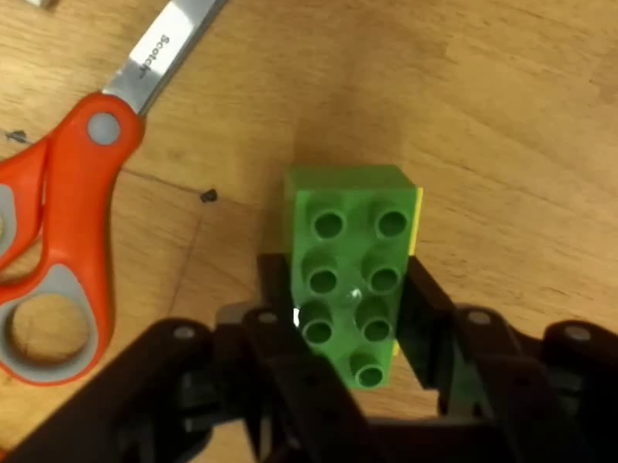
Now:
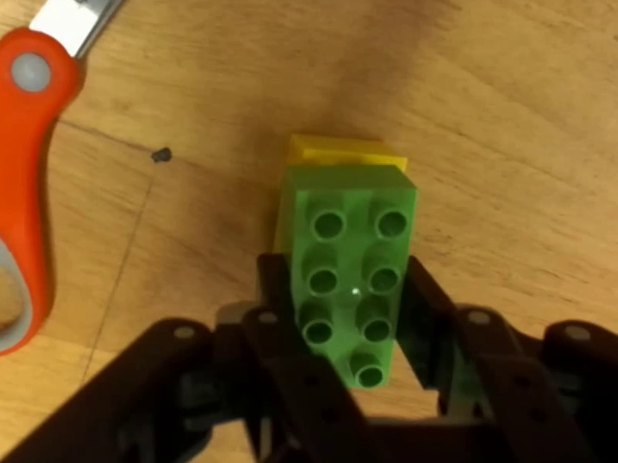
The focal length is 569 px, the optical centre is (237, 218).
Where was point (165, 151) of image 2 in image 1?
[212, 192]
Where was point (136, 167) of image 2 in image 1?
[186, 208]
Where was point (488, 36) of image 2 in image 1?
[482, 85]
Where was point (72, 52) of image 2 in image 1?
[136, 110]
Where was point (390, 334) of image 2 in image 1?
on the gripper
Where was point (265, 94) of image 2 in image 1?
[296, 140]
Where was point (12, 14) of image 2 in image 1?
[86, 82]
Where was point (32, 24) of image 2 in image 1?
[104, 89]
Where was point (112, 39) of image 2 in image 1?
[167, 99]
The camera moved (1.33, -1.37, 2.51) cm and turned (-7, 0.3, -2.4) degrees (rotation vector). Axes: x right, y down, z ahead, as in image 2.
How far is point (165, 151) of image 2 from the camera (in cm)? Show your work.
Same point in image 1: (212, 192)
Lens distortion: small
With the camera's turn undone = (212, 192) rotated by (7, -0.3, 2.4) degrees = (211, 120)
Disparity in x = 211 - 165 = 46 px
Pixels from centre = 211 - 237 = -26 px
Depth = (focal length * move right - pixels from centre * move ahead) / disparity = (569 * 1.33 - (-26) * 2.51) / 46 = (756.77 - (-65.26)) / 46 = 822.03 / 46 = 17.9 cm
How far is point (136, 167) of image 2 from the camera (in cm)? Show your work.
Same point in image 1: (186, 208)
Lens distortion: small
With the camera's turn undone = (186, 208) rotated by (7, -0.3, 2.4) degrees = (184, 136)
Disparity in x = 184 - 136 = 48 px
Pixels from centre = 184 - 237 = -53 px
Depth = (focal length * move right - pixels from centre * move ahead) / disparity = (569 * 1.33 - (-53) * 2.51) / 48 = (756.77 - (-133.03)) / 48 = 889.8 / 48 = 18.5 cm
